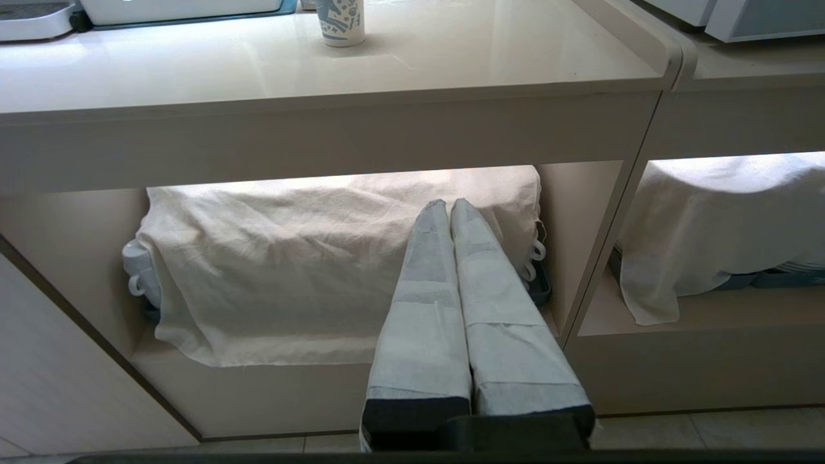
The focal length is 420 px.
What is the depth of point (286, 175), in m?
0.49
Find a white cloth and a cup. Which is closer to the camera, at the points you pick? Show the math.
White cloth: at (726, 216), depth ≈ 71.4 cm
Cup: at (350, 23), depth ≈ 50.8 cm
Depths: 50.8 < 71.4
Closer: cup
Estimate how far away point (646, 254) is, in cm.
79.9
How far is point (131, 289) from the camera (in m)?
0.73
